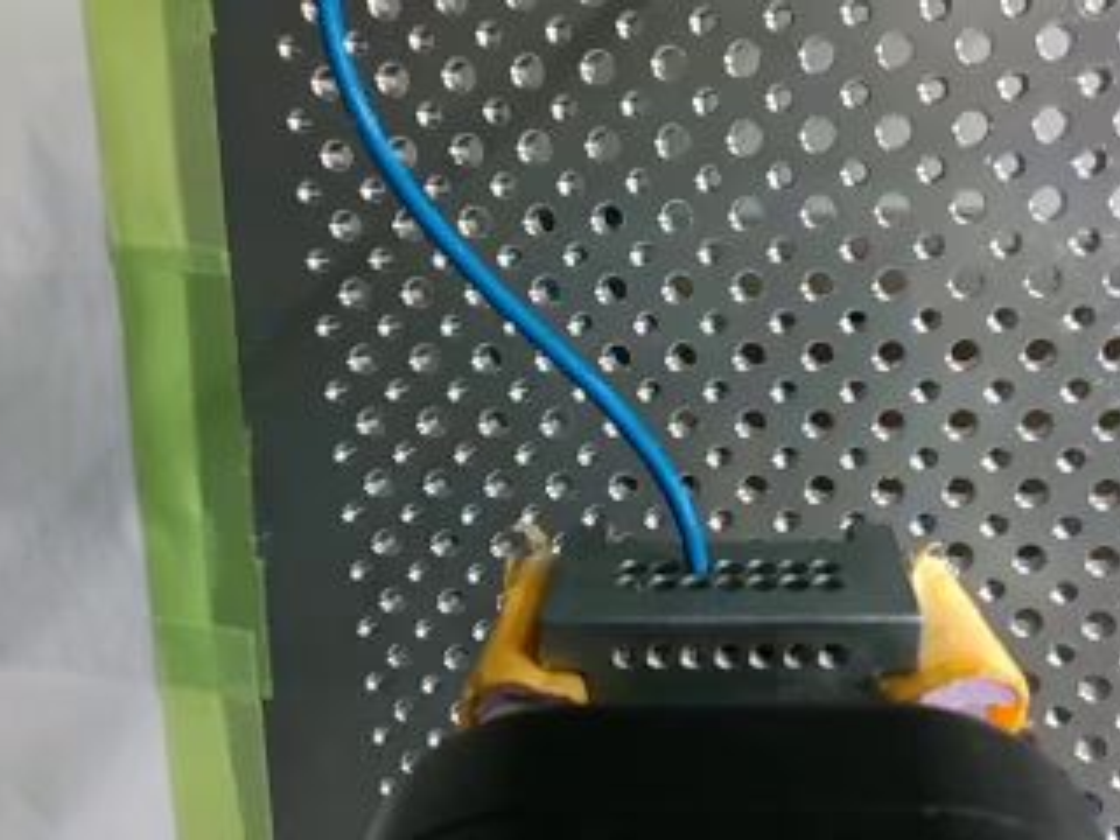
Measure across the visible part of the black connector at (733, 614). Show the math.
Actual span ≈ 4.0 cm
Edges: (540, 614), (918, 614)
Span in the image = 918 − 540 = 378 px
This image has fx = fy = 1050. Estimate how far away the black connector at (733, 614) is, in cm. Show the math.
Depth = focal length × actual span / span in the image = 1050 × 4.0 / 378 = 11.1 cm
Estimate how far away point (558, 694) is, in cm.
11.3
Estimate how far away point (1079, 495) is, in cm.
30.0
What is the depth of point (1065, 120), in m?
0.28
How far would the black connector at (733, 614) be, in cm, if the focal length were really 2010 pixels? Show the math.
Depth = focal length × actual span / span in the image = 2010 × 4.0 / 378 = 21.3 cm
